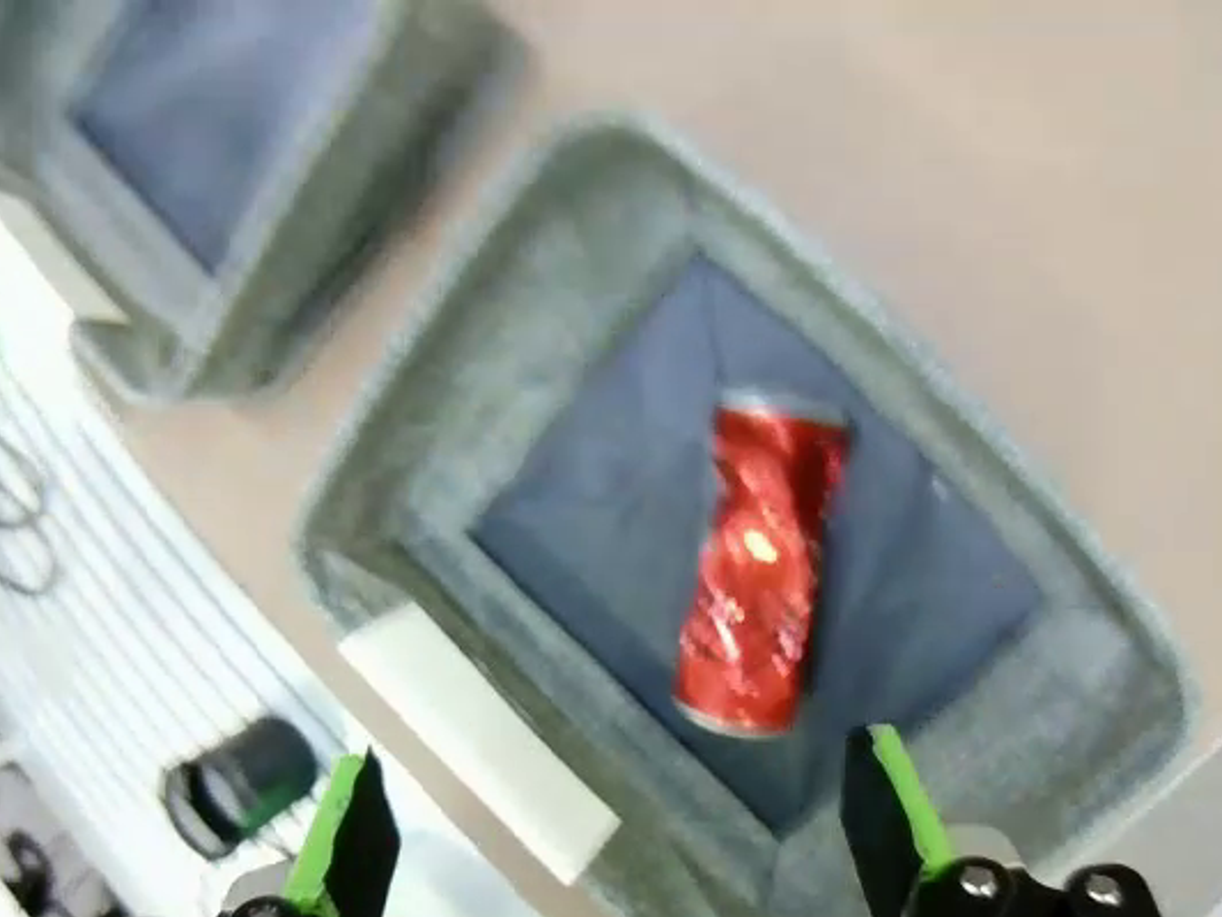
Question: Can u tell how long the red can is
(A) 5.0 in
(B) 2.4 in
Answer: A

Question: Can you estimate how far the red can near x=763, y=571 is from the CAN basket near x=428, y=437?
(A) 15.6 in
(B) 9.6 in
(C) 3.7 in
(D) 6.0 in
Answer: D

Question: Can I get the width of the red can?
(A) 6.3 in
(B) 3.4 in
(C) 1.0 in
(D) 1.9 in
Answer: D

